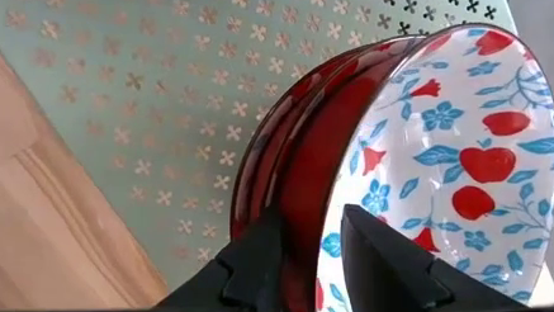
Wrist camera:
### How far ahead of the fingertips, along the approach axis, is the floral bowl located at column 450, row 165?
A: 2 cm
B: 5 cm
B

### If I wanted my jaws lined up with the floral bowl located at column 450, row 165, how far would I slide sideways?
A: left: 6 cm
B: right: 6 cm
B

